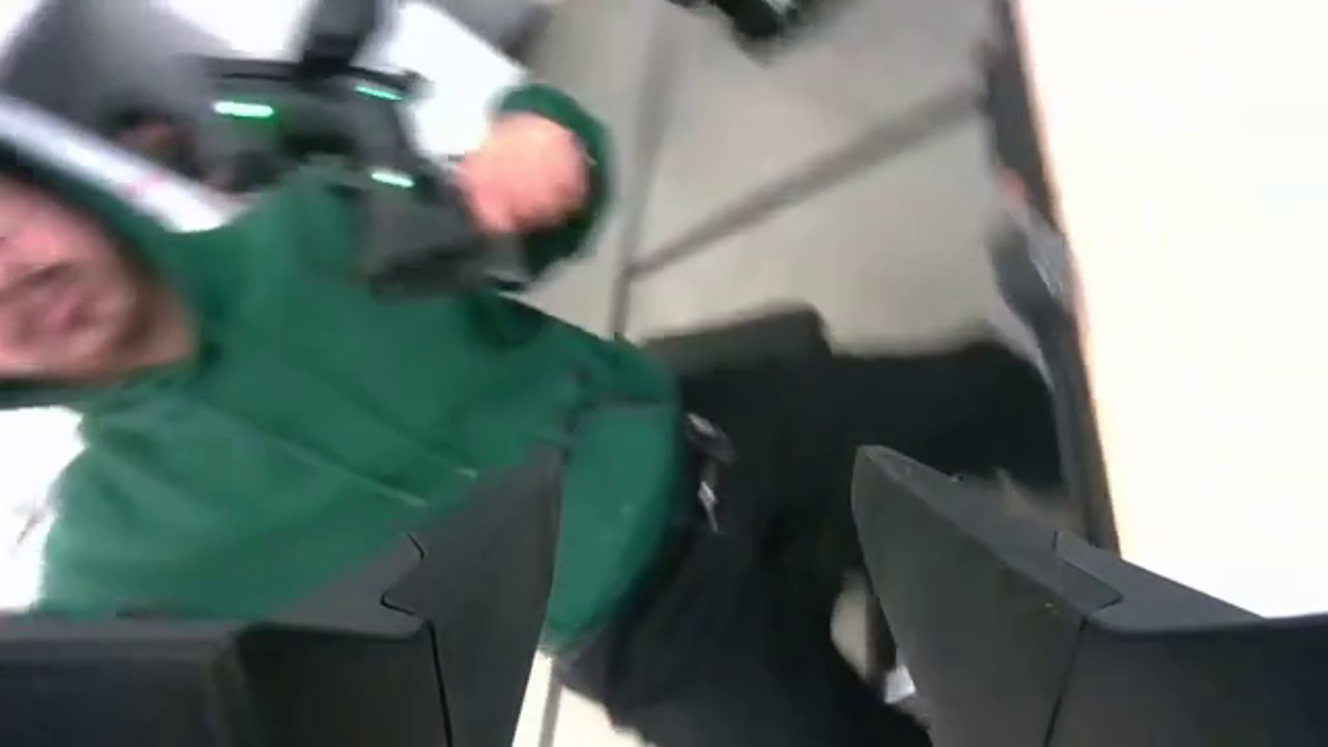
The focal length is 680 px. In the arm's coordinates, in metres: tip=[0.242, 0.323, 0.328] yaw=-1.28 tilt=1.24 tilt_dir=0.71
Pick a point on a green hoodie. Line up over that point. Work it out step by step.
Green hoodie: pixel (312, 434)
Where the gripper would land: (1299, 744)
Error right in the image ≈ -0.347 m
Error up in the image ≈ 0.178 m
Image right, in the arm's axes = (cos(yaw), sin(yaw)) = (cos(-1.28), sin(-1.28)) = (0.287, -0.958)
Image up, in the arm's axes = (-sin(yaw), cos(yaw)) = (0.958, 0.287)
Move = error right × image right + error up × image up = -0.347 × (0.287, -0.958) + 0.178 × (0.958, 0.287) = (0.071, 0.384) m
Target = tip + move = (0.242, 0.323) + (0.071, 0.384) = (0.313, 0.707) m
Length of the move = √(0.071² + 0.384²) = 0.391 m
Lined up before moving (within 0.02 m)? 0.391 ≥ 0.02, so no
